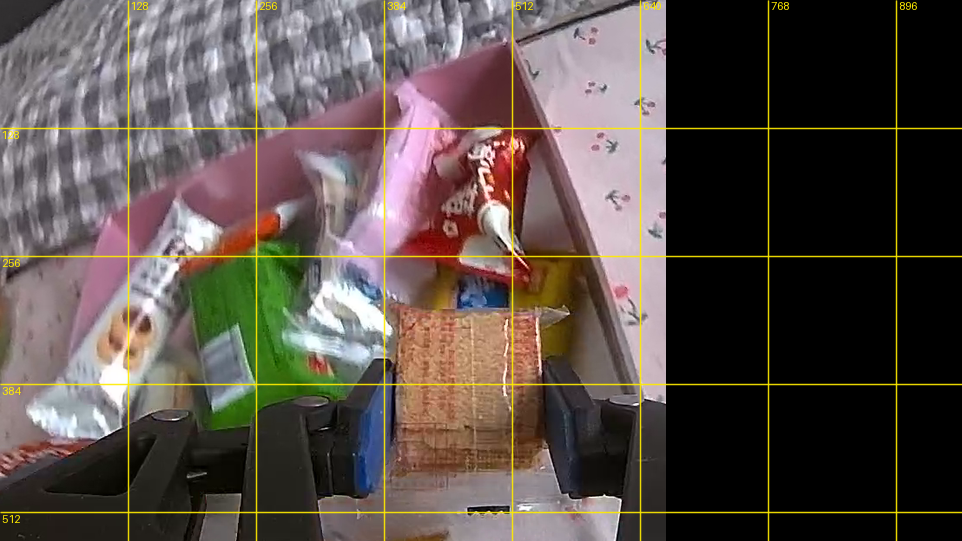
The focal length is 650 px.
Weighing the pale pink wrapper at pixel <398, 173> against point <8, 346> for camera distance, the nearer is the pale pink wrapper at pixel <398, 173>.
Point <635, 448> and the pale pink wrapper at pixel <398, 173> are 197 mm apart.
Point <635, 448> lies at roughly 77 mm from the camera.
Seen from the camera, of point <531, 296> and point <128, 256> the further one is point <128, 256>.
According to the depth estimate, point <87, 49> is 539 mm from the camera.
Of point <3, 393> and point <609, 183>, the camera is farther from point <3, 393>.
